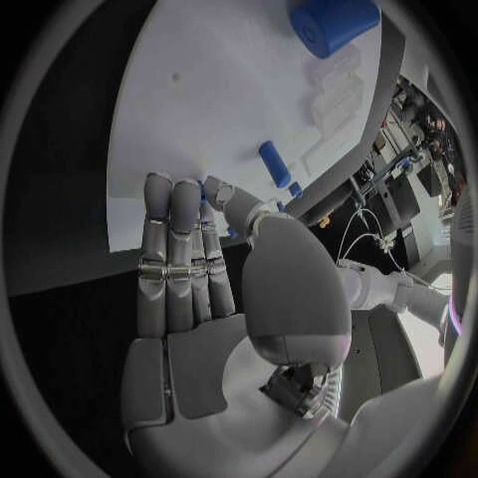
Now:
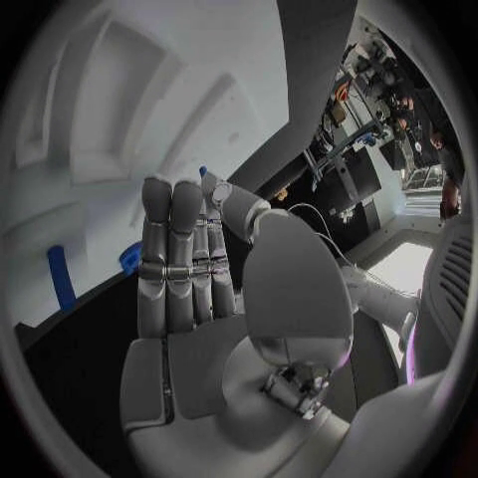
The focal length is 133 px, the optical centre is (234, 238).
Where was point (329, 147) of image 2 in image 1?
[370, 175]
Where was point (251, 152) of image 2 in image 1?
[335, 162]
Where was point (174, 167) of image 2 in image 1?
[317, 151]
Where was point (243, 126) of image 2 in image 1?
[344, 141]
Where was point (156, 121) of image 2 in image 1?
[331, 121]
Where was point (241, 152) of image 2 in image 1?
[333, 159]
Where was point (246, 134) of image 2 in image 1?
[342, 147]
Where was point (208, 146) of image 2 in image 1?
[330, 147]
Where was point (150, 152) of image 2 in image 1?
[319, 135]
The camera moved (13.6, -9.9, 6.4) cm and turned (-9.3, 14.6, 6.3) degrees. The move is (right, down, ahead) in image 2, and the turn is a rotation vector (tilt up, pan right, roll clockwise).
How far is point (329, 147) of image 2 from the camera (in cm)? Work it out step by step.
Same point in image 1: (370, 175)
Lens distortion: too large to triangulate
Estimated depth: about 129.0 cm
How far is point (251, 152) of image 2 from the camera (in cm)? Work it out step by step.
Same point in image 1: (335, 162)
Lens distortion: too large to triangulate
Estimated depth: about 22.2 cm
